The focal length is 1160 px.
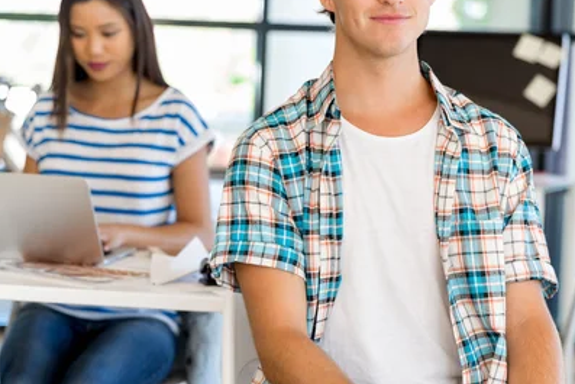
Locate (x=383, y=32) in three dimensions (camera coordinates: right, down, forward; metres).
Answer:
(0.15, -0.24, 1.78)

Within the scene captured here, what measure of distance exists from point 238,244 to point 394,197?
251mm

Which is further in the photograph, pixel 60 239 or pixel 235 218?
pixel 60 239

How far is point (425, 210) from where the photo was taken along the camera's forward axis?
5.81ft

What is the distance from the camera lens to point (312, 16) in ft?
16.4

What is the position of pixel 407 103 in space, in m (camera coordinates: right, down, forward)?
(0.19, -0.14, 1.85)

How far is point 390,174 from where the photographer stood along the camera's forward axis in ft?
5.86

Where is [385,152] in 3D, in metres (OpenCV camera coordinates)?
(0.15, -0.06, 1.79)

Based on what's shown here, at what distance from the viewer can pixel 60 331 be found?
7.46 ft

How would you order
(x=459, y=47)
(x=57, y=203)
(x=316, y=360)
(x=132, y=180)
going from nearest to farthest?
(x=316, y=360), (x=57, y=203), (x=132, y=180), (x=459, y=47)

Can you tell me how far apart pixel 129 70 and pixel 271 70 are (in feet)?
7.81

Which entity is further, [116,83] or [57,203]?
[116,83]

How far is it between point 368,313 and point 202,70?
3.28m

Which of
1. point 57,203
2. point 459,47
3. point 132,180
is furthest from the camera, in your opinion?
point 459,47

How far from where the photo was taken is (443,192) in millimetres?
1763

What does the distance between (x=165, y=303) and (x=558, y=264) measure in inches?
134

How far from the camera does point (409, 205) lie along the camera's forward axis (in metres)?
1.77

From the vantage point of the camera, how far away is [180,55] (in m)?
4.90

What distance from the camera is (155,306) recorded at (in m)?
1.95

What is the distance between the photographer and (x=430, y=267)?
177 cm

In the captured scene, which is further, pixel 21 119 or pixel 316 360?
pixel 21 119

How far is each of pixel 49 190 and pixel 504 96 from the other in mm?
2686

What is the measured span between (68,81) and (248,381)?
100 centimetres
